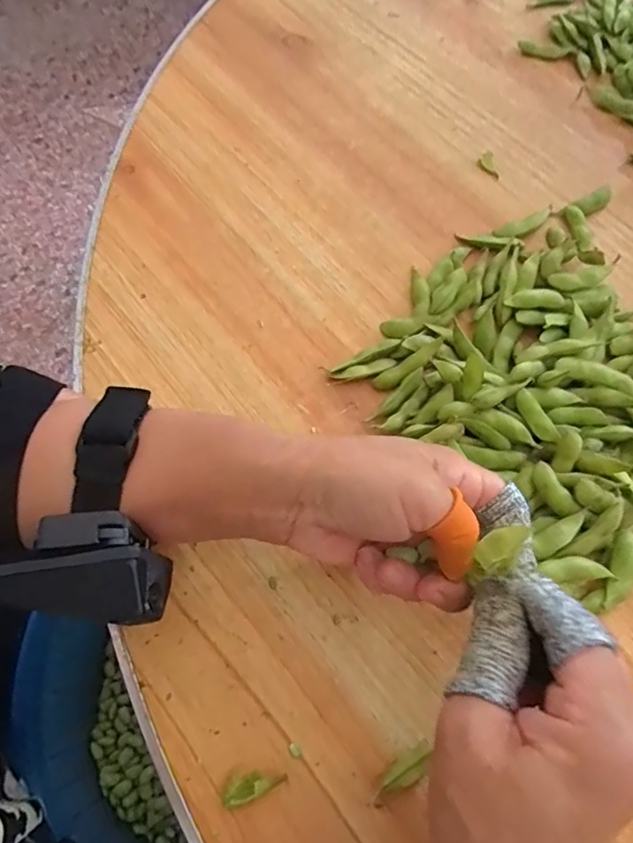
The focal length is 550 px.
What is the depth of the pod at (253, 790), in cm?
24.5
